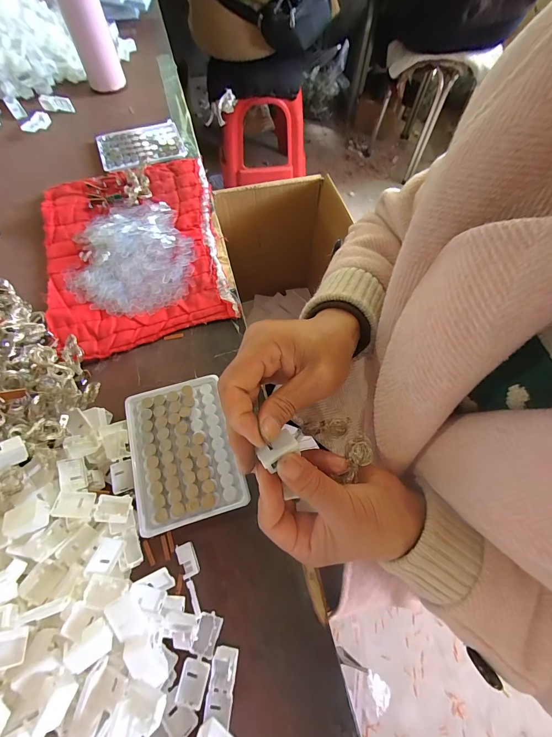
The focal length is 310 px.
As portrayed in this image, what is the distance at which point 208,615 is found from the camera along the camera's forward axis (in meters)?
0.25

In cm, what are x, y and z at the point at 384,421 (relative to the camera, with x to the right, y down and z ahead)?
(8.0, 3.9, 23.1)

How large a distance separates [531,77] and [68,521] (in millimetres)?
402

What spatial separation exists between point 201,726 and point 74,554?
152 millimetres

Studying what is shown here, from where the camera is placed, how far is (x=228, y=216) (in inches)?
33.78

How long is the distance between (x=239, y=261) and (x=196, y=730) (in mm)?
1013

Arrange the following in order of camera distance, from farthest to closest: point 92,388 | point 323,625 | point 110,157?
point 110,157 > point 92,388 > point 323,625

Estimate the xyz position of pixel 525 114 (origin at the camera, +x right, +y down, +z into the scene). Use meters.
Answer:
(0.126, -0.128, 0.159)

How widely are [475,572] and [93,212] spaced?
0.58 meters

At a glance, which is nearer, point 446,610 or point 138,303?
point 446,610

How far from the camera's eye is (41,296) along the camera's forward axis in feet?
1.27

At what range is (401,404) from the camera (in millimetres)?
216

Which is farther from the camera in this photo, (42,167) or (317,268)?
(317,268)

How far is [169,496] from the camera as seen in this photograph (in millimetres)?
281

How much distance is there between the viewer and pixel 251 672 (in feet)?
0.79

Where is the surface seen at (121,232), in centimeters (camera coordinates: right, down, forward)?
(-20.1, -17.6, 40.8)

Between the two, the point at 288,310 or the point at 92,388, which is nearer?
the point at 92,388

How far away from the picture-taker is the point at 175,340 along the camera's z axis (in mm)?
370

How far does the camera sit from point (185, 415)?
0.30 metres

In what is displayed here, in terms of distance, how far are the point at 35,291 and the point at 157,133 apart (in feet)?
1.13

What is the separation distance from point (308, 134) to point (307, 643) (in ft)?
6.68

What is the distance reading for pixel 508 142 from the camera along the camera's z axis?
0.17 meters

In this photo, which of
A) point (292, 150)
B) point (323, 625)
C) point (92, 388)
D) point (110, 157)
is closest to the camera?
point (323, 625)
